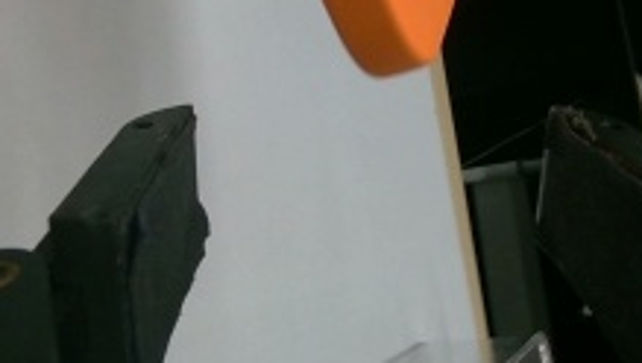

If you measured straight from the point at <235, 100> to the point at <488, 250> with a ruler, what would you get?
About 161.8 cm.

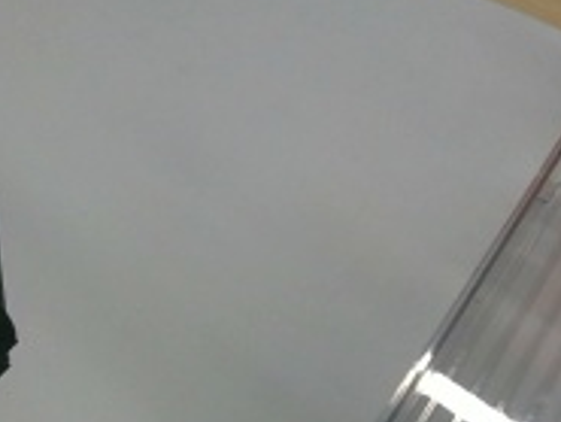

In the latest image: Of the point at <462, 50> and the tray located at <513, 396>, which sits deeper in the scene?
The point at <462, 50>.

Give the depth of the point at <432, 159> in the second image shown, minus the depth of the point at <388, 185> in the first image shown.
-9.4 cm.

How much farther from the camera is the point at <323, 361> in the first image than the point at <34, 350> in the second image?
5.4 cm.

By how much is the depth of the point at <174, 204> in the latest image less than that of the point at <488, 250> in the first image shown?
151.0 cm.

